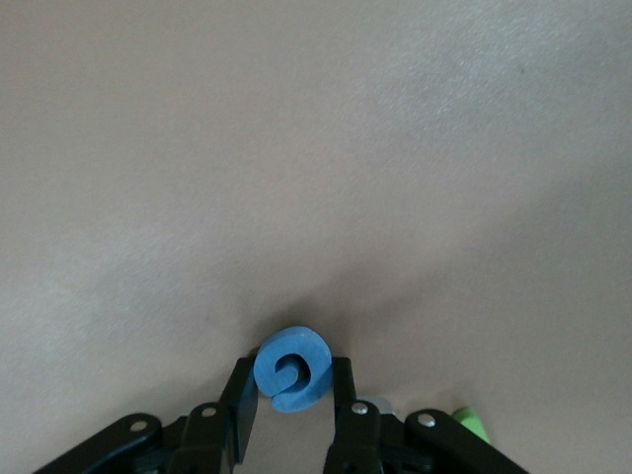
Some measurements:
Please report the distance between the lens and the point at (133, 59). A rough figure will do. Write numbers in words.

Fifteen centimetres

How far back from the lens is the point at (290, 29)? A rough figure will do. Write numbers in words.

Fifteen centimetres

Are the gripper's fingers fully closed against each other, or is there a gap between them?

There is a gap between the fingers.

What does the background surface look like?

A plain, smooth greyish-beige surface

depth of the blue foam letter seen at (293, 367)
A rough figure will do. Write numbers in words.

Fifteen centimetres

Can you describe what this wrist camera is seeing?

A black two-fingered gripper reaches in from the bottom of the view, with a blue, curled piece shaped like a 9 or a 6 between its fingertips. A bright green object is partly visible behind the right finger. The rest of the view is a plain greyish-beige surface with soft shadows.

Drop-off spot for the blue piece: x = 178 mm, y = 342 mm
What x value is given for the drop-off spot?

178 mm

